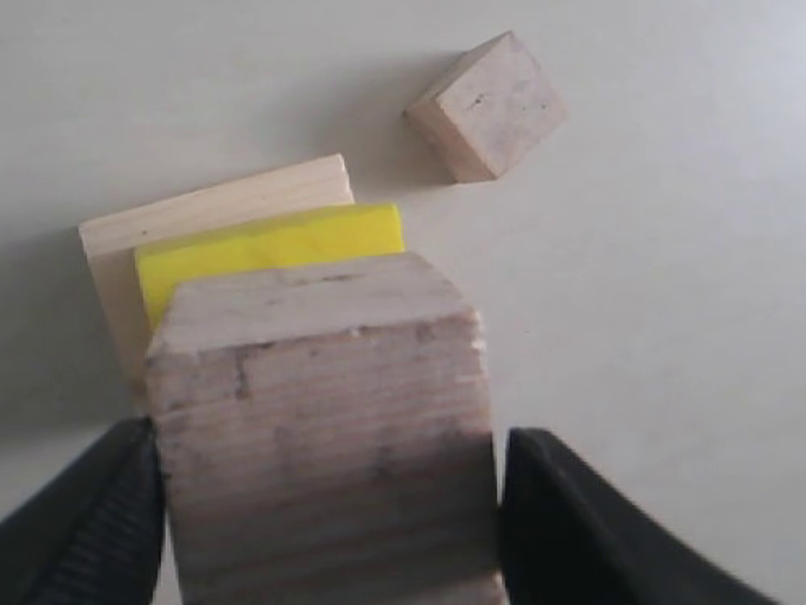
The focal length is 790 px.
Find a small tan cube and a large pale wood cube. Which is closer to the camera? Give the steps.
Small tan cube: at (494, 105), depth ~ 29.0 cm
Large pale wood cube: at (320, 399), depth ~ 10.6 cm
Depths: 10.6 < 29.0
Closer to the camera: large pale wood cube
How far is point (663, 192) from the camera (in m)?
0.35
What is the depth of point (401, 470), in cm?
10.9
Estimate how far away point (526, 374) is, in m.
0.35
